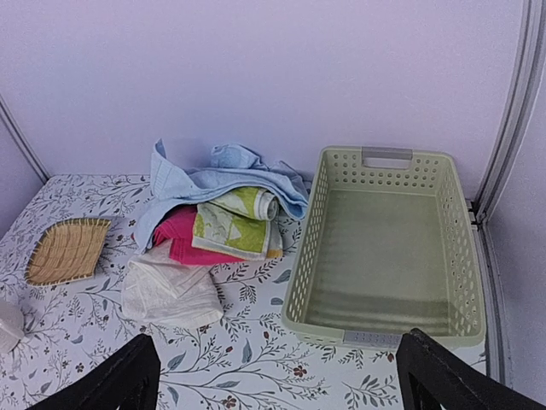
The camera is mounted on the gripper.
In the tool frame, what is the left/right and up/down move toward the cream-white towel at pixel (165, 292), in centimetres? 15.0 centimetres to the left, 18.3 centimetres down
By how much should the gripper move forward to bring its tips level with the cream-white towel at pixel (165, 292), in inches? 8.8 inches
